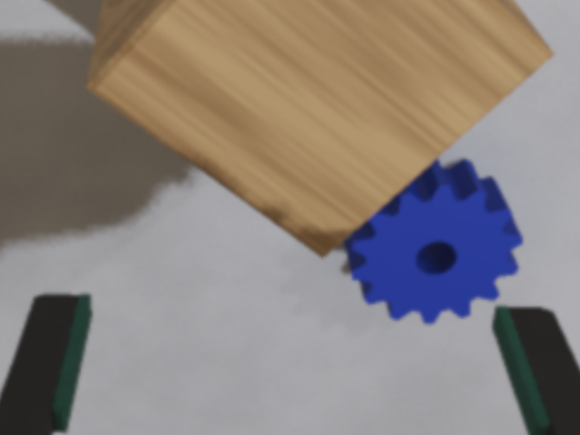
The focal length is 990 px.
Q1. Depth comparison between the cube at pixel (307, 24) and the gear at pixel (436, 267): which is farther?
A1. the gear

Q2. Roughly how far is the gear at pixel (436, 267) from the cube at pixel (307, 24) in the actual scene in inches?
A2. 3.9 inches

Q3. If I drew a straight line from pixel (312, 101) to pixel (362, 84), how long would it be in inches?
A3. 0.3 inches

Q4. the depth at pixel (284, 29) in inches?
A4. 6.1 inches

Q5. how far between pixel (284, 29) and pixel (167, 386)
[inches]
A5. 5.5 inches

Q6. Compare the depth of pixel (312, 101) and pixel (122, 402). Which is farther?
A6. pixel (122, 402)

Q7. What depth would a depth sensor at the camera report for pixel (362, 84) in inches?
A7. 6.3 inches

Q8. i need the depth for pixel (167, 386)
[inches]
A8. 10.6 inches

